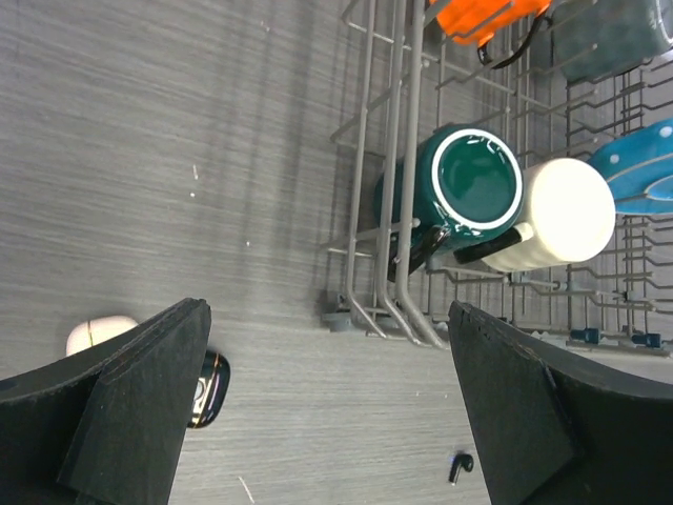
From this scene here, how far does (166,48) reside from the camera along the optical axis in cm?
31.0

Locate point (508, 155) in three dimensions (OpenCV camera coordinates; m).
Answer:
(0.117, -0.068, 0.282)

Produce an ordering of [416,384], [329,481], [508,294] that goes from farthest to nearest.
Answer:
1. [508,294]
2. [416,384]
3. [329,481]

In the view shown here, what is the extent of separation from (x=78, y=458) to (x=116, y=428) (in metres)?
0.01

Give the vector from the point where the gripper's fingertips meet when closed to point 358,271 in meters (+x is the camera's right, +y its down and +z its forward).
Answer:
(0.022, -0.003, 0.216)

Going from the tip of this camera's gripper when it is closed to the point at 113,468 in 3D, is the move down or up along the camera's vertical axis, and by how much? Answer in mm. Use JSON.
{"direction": "down", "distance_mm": 26}

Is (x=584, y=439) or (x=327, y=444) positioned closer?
(x=584, y=439)

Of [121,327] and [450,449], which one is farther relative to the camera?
[450,449]

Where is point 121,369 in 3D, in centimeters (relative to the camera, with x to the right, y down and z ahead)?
(-4.6, 2.4, 8.7)

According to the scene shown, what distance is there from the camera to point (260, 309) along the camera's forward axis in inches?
12.76

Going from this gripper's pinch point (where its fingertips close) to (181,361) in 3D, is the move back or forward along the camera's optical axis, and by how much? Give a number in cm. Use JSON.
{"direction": "back", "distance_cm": 2.8}

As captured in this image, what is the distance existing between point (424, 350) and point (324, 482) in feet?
0.47

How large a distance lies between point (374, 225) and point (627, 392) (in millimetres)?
314

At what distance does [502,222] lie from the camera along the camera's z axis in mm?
273

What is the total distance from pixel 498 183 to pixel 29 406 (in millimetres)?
275

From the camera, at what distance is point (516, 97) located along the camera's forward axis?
0.45 metres

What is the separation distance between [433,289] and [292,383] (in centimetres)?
16.0

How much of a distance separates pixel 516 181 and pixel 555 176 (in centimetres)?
5.4

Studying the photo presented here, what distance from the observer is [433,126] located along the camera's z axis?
0.41m

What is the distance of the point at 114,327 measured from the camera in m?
0.26

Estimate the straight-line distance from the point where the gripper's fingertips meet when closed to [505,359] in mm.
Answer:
67

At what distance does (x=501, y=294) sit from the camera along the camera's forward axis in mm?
438

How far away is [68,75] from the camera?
279 millimetres

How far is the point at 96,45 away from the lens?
28.8cm

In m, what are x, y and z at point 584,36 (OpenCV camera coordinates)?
(0.250, -0.222, 0.414)

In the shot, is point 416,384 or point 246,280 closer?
point 246,280

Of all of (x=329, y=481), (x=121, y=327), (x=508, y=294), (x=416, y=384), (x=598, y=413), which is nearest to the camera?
(x=598, y=413)
